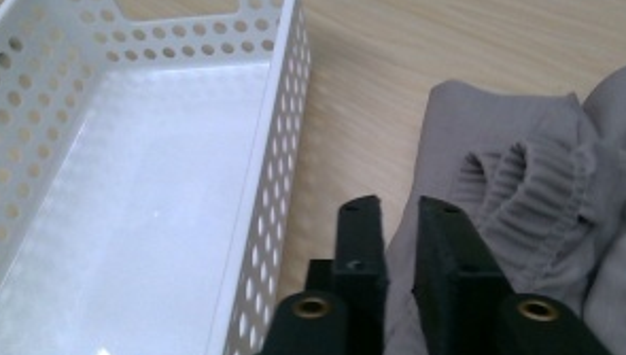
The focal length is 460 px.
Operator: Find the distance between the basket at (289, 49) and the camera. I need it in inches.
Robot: Its depth is about 9.2 inches.
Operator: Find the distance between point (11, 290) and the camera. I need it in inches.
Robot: Its depth is about 10.2 inches.
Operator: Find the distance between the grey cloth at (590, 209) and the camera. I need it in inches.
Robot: Its depth is about 6.0 inches.
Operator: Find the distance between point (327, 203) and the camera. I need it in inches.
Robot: Its depth is about 9.9 inches.
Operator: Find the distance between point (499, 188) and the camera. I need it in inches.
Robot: Its depth is about 6.2 inches.
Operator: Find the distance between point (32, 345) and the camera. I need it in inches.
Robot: Its depth is about 9.3 inches.
